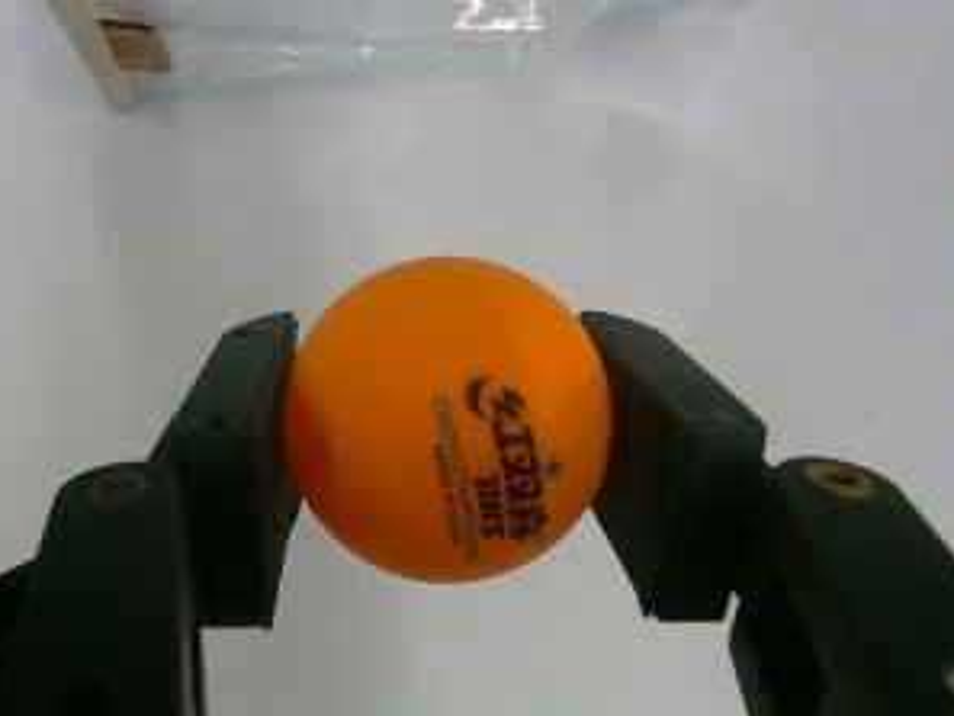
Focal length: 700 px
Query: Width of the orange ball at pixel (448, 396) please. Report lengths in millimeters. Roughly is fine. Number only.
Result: 40
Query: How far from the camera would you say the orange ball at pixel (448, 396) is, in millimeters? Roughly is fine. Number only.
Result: 81
